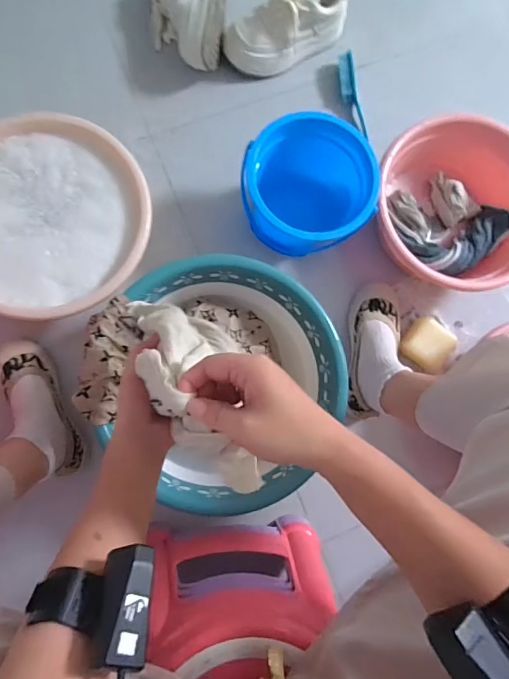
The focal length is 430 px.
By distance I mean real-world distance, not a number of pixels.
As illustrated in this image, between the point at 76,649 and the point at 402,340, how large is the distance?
669mm

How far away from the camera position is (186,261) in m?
0.65

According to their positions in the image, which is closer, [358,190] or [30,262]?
[30,262]

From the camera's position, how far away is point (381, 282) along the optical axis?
0.79 m

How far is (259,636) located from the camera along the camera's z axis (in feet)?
1.54

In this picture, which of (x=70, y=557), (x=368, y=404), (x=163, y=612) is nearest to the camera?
(x=70, y=557)

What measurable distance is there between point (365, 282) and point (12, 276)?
593 mm

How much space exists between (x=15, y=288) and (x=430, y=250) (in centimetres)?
69.8

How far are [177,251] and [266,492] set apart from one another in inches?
17.16

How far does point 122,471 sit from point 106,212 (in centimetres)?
45.5

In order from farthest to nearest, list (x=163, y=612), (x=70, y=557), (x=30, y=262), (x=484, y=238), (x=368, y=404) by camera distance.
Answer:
(x=484, y=238) → (x=368, y=404) → (x=30, y=262) → (x=163, y=612) → (x=70, y=557)

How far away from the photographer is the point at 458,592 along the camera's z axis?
0.880ft

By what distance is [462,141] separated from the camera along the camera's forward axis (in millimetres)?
796

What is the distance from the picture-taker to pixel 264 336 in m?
0.70

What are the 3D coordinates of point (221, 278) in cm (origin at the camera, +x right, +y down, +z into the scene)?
(-5.3, -9.5, 66.3)

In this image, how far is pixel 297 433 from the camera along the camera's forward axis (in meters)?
0.28

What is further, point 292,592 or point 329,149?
point 329,149

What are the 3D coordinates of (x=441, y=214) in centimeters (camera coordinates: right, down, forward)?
(35.2, -23.5, 83.1)

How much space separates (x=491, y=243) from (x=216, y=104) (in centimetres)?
56.6

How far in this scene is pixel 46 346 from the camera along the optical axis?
0.68m

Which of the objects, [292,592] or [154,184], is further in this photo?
[154,184]

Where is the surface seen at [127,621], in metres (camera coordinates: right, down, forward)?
(-0.082, 0.180, 0.267)

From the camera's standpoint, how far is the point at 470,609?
0.25 meters
